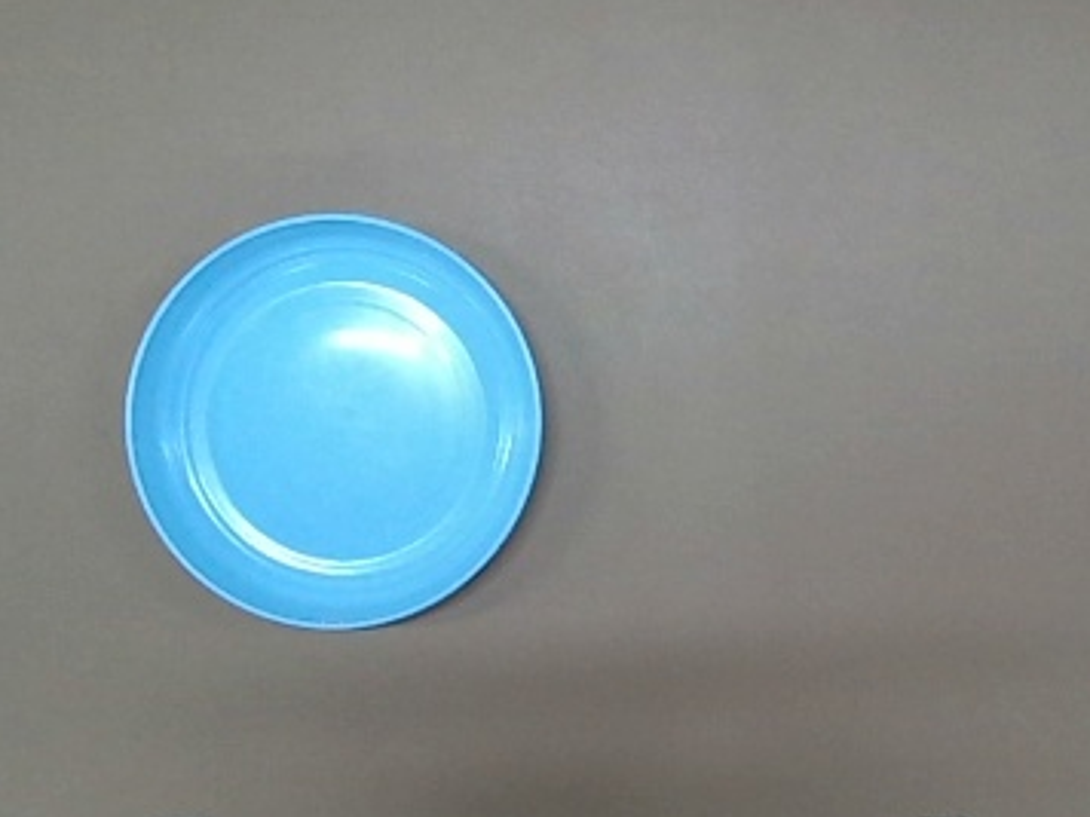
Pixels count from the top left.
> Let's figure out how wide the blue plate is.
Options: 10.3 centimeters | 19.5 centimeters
19.5 centimeters
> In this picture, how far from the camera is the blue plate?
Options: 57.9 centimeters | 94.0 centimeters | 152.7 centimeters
57.9 centimeters
